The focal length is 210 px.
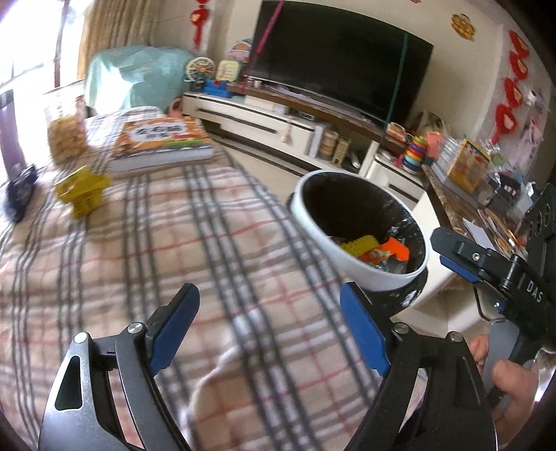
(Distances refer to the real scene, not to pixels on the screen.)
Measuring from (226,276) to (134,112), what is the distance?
1.835 feet

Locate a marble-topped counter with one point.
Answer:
[462, 215]

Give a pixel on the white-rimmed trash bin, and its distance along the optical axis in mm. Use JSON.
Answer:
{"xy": [361, 274], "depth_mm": 187}

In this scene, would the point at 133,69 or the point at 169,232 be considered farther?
the point at 133,69

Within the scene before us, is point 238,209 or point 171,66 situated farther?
point 171,66

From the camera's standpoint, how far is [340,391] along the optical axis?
0.395 feet

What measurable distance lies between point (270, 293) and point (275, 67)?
158.7 centimetres

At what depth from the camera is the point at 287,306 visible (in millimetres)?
169

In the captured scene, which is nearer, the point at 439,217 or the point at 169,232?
the point at 169,232

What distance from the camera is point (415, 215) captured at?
873 millimetres

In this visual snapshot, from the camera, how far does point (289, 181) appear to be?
1.268 meters

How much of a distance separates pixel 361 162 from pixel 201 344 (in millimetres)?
1472

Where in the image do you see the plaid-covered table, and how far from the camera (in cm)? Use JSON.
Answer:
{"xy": [174, 243], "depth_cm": 18.9}

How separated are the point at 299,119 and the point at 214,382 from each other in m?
1.429

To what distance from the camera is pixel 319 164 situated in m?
1.320

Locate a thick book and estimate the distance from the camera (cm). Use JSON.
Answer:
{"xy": [163, 142], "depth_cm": 28.9}

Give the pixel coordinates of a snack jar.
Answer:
(66, 139)

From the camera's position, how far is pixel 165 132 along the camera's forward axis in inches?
12.49

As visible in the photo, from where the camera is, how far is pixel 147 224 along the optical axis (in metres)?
0.195

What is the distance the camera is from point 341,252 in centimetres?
19.1

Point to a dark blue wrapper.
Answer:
[21, 194]

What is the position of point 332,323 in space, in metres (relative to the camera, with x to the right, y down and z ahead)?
(0.054, 0.080, 0.161)

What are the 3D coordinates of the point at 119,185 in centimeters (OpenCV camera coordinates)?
(-19.2, -5.6, 22.7)
